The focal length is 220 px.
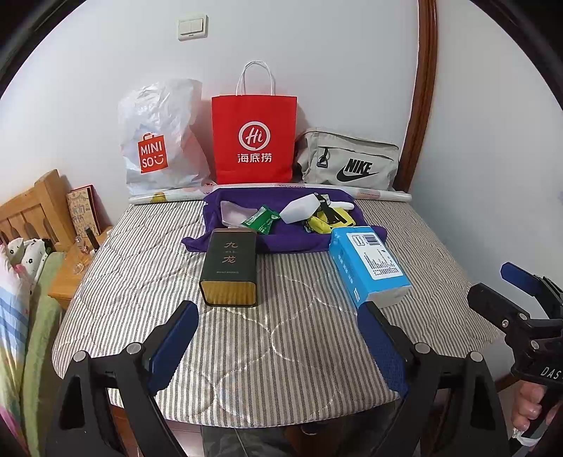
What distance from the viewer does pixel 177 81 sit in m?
0.393

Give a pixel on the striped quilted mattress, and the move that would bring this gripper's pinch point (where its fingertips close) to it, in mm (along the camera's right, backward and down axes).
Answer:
[140,266], offset (-269, -230, 11)

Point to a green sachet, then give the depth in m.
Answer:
(262, 219), 0.451 m

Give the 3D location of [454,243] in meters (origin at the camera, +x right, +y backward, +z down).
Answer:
(0.596, -0.549, -0.001)

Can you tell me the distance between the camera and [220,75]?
48.0 cm

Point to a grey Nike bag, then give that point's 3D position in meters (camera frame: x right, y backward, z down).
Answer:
(348, 162), at (0.206, -0.583, -0.240)

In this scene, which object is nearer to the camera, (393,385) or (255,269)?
(393,385)

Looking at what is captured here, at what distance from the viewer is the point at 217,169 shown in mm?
590

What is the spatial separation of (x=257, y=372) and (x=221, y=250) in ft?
0.605

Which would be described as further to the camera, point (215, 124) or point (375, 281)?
point (215, 124)

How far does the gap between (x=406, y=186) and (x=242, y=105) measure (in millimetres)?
712

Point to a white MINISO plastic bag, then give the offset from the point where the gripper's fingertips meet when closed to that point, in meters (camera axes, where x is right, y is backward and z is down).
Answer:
(158, 140), offset (-0.301, -0.308, -0.294)

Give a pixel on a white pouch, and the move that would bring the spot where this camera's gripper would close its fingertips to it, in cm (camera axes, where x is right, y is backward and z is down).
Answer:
(299,210), offset (4.3, -29.9, -10.0)

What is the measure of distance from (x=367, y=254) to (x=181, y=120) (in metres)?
0.521

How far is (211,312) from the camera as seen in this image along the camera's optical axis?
305 millimetres

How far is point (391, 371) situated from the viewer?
68mm

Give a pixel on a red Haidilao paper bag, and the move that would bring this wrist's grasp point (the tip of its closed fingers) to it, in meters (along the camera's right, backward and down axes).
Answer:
(253, 140), offset (-0.066, -0.409, -0.316)

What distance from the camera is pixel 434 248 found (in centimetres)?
46.8

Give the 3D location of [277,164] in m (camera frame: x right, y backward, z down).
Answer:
(-0.003, -0.593, -0.228)

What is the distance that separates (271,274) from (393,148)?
0.592 m

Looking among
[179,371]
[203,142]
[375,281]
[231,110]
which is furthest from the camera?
[203,142]

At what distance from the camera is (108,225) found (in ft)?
2.402

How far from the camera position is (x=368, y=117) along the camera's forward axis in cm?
62.5
